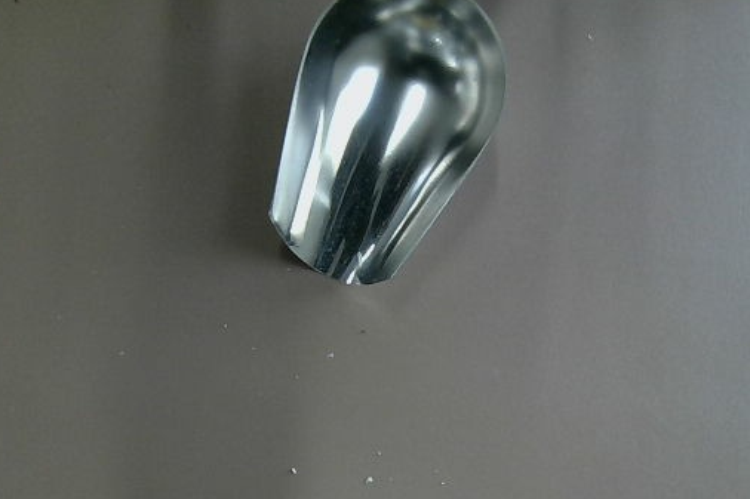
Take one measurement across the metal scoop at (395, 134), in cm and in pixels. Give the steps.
Real span: about 9.1 cm
Edges: (293, 109), (477, 155)
Apparent span = sqrt((477 - 293)^2 + (155 - 109)^2) = 190 px
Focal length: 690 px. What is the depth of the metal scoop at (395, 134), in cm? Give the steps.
Distance = focal length * real span / apparent span = 690 * 9.1 / 190 = 33.0 cm
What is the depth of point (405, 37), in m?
0.334
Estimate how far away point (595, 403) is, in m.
0.364
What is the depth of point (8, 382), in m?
0.347
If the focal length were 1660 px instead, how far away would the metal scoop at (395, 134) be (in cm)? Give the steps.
Distance = focal length * real span / apparent span = 1660 * 9.1 / 190 = 79.5 cm
